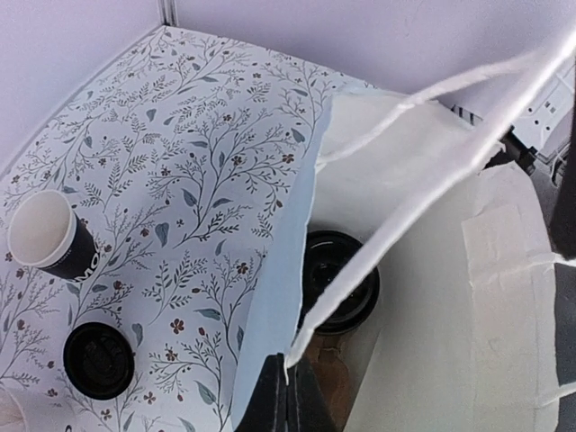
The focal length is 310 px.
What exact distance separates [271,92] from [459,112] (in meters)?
0.405

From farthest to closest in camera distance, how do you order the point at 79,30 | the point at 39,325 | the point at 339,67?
the point at 339,67, the point at 79,30, the point at 39,325

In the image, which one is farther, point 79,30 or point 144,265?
point 79,30

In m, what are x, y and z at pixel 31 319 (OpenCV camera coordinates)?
(-0.334, 0.143, 0.291)

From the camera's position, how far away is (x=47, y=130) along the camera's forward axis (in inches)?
17.18

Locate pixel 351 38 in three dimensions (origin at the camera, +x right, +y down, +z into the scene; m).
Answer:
(0.136, -0.358, 0.554)

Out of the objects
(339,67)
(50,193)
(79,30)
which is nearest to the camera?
(50,193)

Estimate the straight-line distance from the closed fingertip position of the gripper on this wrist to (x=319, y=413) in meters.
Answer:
0.035

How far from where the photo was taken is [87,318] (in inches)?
12.16

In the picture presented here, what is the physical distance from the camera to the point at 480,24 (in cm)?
41.8

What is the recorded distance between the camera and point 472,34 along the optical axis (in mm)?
440

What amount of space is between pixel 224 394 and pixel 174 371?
0.204 feet

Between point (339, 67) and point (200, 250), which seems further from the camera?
point (339, 67)

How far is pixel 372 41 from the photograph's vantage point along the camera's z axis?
0.544 meters

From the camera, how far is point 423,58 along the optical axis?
527 millimetres

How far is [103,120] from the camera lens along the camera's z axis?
457mm

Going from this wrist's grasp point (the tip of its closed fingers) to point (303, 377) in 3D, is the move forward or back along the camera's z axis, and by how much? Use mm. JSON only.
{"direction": "back", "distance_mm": 19}

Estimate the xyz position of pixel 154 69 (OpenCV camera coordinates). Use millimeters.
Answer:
(-261, -283, 530)

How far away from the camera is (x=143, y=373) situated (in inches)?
11.42

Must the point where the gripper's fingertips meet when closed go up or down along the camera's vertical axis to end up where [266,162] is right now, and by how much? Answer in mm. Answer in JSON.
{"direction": "up", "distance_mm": 124}

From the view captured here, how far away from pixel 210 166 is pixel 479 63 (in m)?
0.550

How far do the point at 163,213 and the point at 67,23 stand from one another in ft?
1.428

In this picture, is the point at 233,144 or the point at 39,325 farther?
the point at 233,144

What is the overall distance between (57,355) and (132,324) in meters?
0.118

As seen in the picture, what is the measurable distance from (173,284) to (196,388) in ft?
0.412

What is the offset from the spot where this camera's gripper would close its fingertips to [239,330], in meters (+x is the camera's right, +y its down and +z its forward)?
(-0.052, 0.084, 0.235)

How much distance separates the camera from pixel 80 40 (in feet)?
1.484
